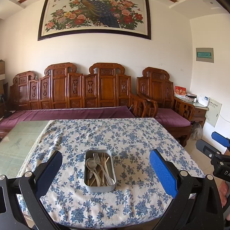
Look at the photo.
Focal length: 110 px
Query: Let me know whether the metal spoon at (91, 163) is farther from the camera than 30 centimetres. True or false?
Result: True
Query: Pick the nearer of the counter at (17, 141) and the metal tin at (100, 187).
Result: metal tin
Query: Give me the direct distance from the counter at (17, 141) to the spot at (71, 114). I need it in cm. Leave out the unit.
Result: 79
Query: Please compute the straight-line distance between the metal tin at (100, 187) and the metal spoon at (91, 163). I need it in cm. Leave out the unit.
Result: 15
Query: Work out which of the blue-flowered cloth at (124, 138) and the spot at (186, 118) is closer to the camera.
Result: blue-flowered cloth at (124, 138)
